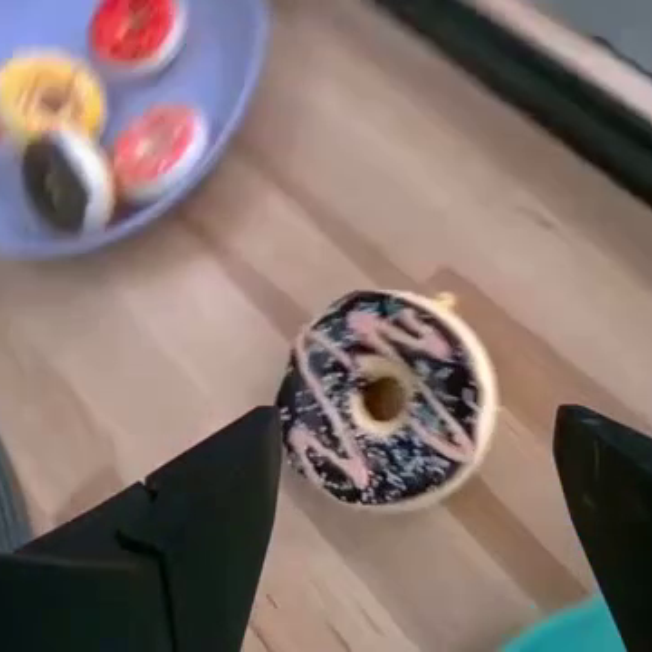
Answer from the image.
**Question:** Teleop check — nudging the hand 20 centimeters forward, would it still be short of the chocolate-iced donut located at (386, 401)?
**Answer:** no

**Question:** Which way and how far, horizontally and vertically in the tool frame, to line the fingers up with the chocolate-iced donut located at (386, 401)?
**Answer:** left 0.5 centimeters, down 4.4 centimeters

